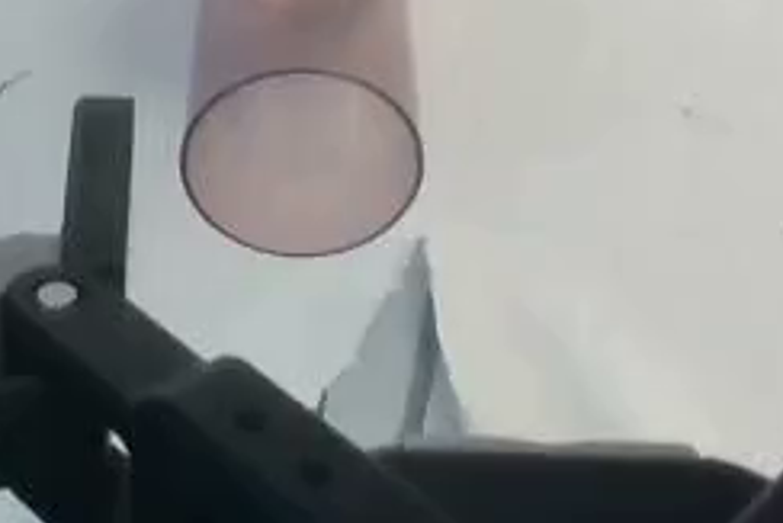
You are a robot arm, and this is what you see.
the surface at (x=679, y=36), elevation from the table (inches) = 0
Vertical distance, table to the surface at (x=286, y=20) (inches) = 3
